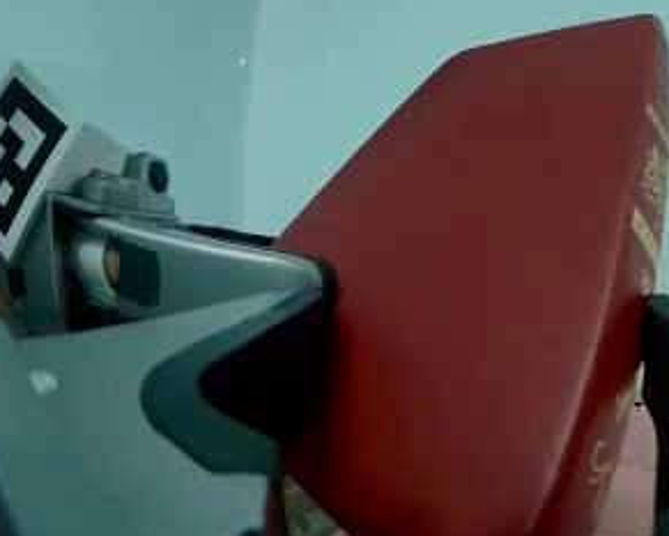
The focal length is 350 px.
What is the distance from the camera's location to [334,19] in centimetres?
117.9

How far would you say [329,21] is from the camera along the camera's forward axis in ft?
3.986

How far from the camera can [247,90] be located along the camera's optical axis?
123.9 centimetres

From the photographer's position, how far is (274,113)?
130.5 centimetres

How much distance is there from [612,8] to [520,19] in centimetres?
21.4

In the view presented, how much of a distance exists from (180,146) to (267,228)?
0.433 metres

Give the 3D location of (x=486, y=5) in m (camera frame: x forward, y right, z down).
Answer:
(0.589, 0.315, -0.596)

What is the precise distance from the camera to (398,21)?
33.97 inches

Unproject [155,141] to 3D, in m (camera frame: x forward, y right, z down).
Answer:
(1.164, -0.626, -0.372)

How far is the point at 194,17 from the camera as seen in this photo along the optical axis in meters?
1.074

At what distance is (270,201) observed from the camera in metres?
1.398

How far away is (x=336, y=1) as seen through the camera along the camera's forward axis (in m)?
1.156

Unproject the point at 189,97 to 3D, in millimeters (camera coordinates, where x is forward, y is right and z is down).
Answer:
(1165, -539, -538)

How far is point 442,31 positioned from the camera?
0.723 meters
